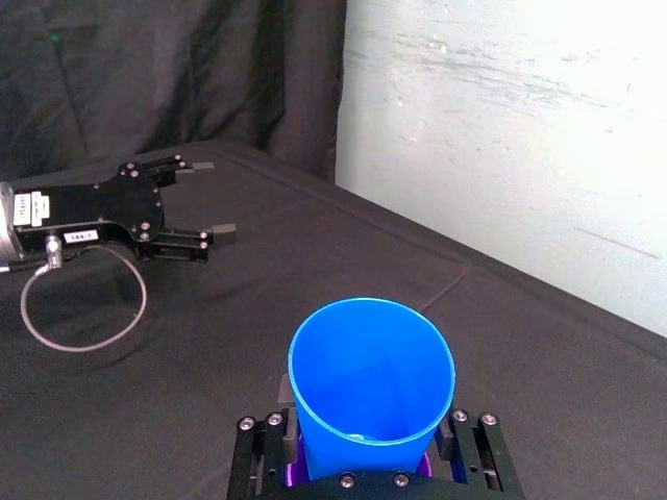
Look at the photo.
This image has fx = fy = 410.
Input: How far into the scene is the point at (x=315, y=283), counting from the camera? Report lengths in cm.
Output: 44.3 centimeters.
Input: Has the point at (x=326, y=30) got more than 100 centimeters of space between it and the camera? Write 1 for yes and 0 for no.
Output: 0
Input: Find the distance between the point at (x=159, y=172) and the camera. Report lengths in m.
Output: About 0.353 meters.
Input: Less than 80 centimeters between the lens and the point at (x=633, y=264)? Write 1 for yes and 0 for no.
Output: 1
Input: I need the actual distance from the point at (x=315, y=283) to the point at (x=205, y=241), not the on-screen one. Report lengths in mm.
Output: 153 millimeters or so.
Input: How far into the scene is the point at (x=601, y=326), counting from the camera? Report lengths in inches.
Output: Somewhere near 15.8 inches.
